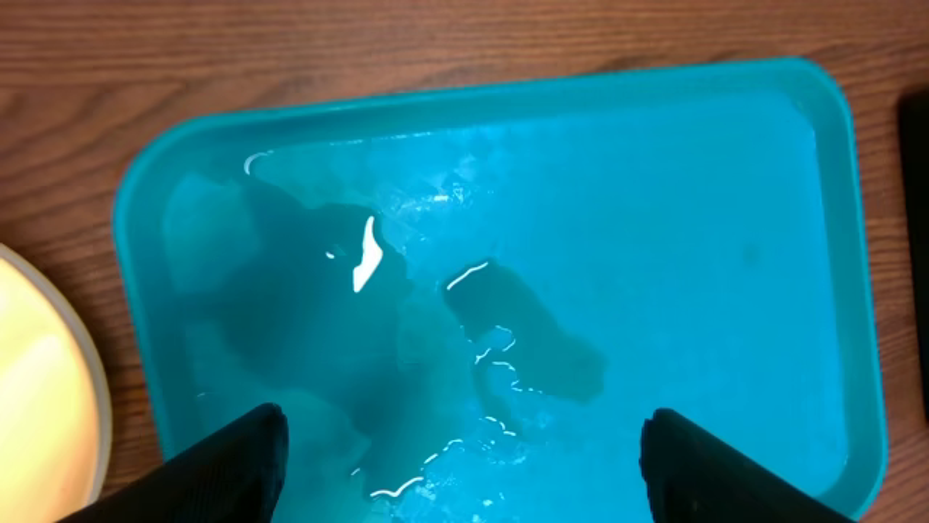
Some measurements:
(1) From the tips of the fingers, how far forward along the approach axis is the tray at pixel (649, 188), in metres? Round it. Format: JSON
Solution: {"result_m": 0.20}
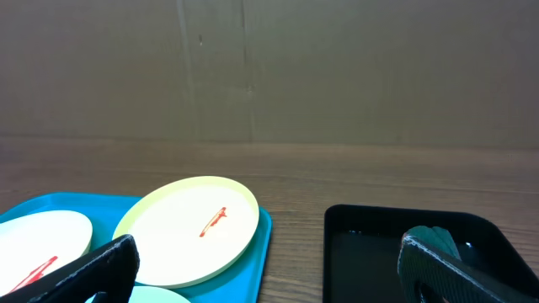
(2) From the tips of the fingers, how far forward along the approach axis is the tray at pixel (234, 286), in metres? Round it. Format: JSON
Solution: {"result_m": 0.13}
